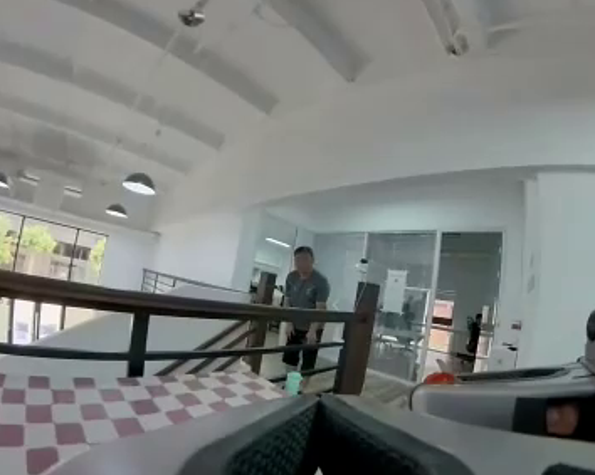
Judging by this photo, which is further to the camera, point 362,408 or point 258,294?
point 258,294

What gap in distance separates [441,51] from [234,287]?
3845mm

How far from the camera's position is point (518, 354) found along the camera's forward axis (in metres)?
1.708

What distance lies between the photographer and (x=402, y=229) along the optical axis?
3738 mm

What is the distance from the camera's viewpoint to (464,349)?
2951 mm

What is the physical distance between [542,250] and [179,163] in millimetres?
5777

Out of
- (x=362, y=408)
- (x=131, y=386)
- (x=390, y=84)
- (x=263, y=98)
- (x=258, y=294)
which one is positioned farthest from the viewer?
(x=263, y=98)

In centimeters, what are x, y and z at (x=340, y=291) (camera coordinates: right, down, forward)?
(74.8, 93.7, 430.7)

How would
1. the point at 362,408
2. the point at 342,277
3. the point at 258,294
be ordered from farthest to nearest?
1. the point at 342,277
2. the point at 258,294
3. the point at 362,408

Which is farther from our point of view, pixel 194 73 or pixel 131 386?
pixel 194 73

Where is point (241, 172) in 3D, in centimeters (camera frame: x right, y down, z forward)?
(-84.2, -98.8, 377.8)

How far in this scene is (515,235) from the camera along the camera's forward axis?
2.579 m

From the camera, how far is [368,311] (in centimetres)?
190.0

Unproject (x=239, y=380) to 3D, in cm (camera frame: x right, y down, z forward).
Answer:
(-23.2, 54.2, 86.9)

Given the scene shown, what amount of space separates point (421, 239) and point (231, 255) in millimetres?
2892

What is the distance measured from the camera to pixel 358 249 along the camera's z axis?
4.273 m

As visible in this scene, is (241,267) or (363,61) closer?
(363,61)

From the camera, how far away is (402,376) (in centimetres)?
328.5

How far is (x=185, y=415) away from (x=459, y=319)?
377.1cm

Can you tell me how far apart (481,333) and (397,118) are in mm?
3013

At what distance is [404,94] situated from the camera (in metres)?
2.167

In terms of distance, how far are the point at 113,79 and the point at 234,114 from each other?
6.262ft

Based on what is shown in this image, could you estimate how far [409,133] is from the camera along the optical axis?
200.2 cm
